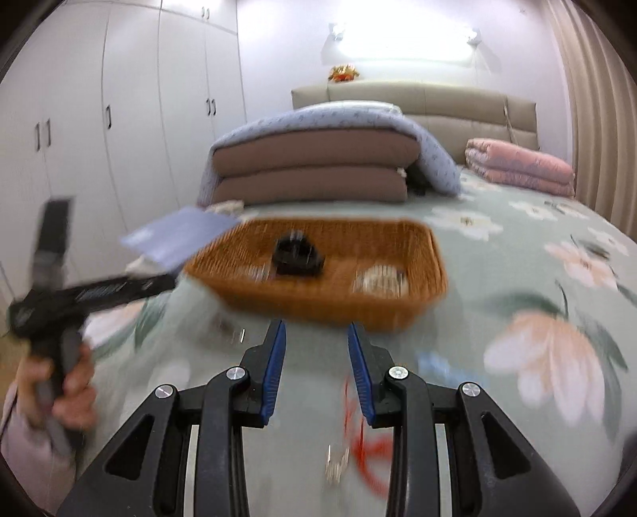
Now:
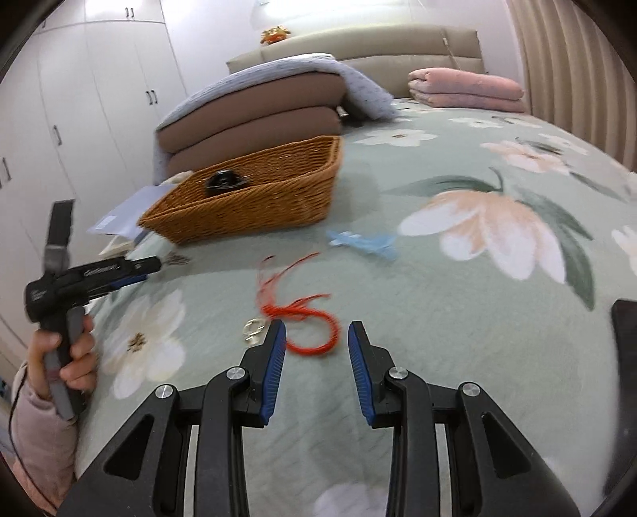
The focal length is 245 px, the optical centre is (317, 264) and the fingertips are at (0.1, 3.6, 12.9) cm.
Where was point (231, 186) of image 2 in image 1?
[305, 263]
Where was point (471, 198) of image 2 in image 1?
[543, 325]
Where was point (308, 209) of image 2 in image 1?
[397, 322]
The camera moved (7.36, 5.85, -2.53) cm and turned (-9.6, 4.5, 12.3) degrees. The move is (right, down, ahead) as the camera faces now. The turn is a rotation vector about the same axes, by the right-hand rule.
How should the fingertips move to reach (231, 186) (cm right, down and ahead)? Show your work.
Same point in image 1: (305, 263)
Lens distortion: too large to triangulate
Estimated depth ≈ 29.6 cm
Right of the camera ≈ -11.3 cm
Down from the camera ≈ -10.2 cm
From the fingertips = (right, down, depth) - fingertips = (-11.3, -10.2, 29.6) - (0.1, 3.6, 12.9) = (-11.4, -13.8, 16.7) cm
Between the fingers? no
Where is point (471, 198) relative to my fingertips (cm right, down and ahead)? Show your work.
Same point in image 1: (543, 325)
Lens distortion: too large to triangulate
Estimated depth ≈ 23.7 cm
Right of the camera ≈ 17.9 cm
Down from the camera ≈ -7.8 cm
From the fingertips = (right, down, depth) - fingertips = (17.9, -7.8, 23.7) - (0.1, 3.6, 12.9) = (17.8, -11.4, 10.8) cm
Between the fingers? no
